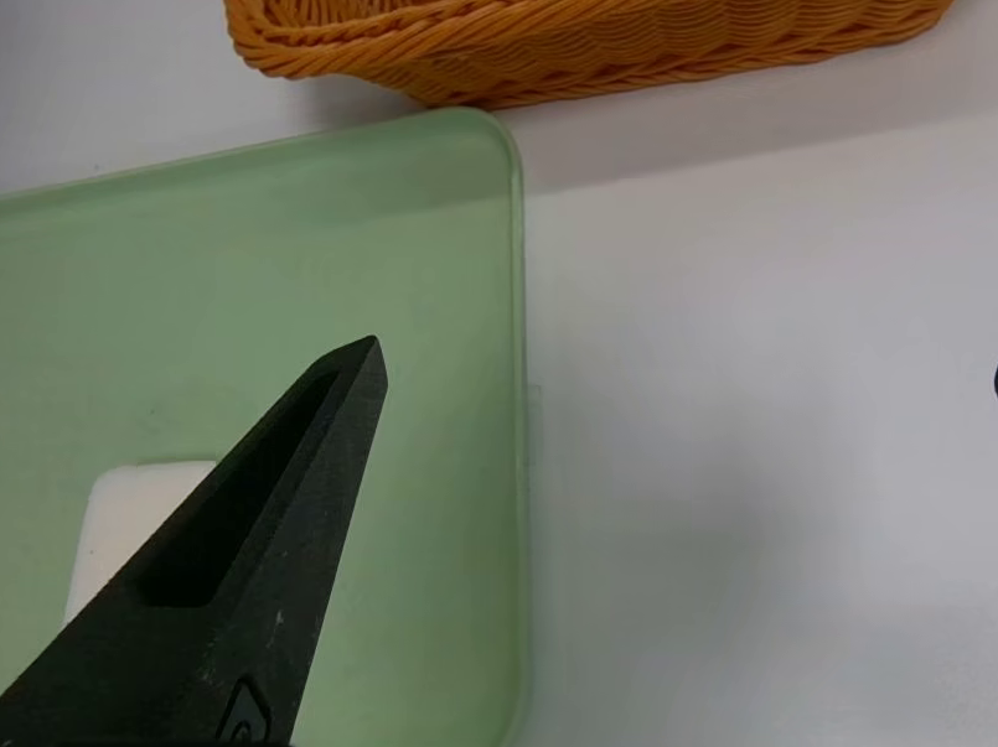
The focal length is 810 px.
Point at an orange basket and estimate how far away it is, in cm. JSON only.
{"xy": [422, 17], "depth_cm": 26.4}
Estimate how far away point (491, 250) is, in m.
0.331
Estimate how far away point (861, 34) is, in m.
0.312
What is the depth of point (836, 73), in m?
0.327
